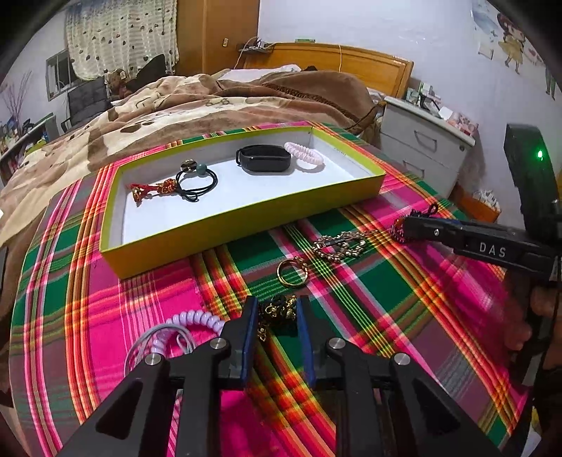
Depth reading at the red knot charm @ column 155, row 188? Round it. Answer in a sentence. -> Measured from the camera, the red knot charm @ column 155, row 188 is 8 in away.
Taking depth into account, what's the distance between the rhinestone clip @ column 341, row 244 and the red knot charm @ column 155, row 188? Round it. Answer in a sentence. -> The distance from the rhinestone clip @ column 341, row 244 to the red knot charm @ column 155, row 188 is 8 in.
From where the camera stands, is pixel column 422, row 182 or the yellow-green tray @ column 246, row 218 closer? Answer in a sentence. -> Looking at pixel column 422, row 182 and the yellow-green tray @ column 246, row 218, the camera sits closer to the yellow-green tray @ column 246, row 218.
